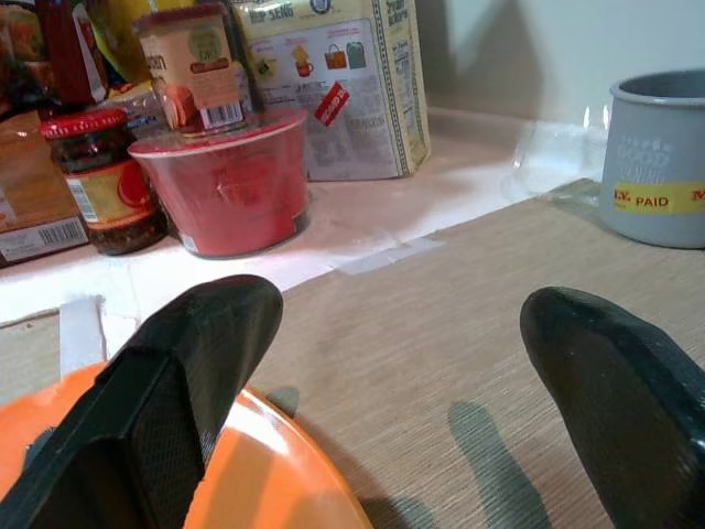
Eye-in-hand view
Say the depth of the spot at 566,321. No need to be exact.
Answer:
0.08 m
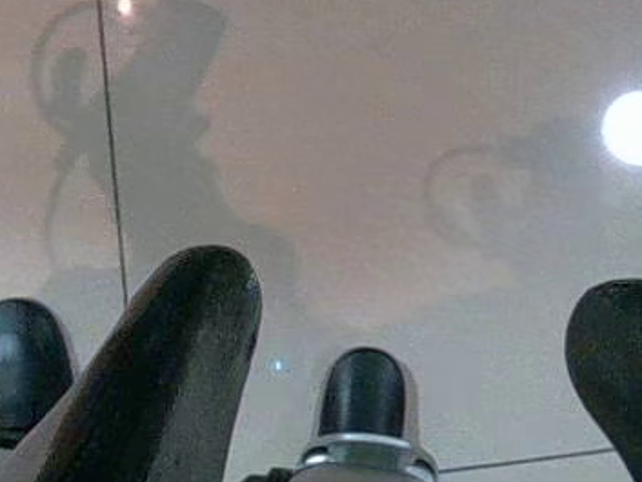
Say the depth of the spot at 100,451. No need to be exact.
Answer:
0.06 m
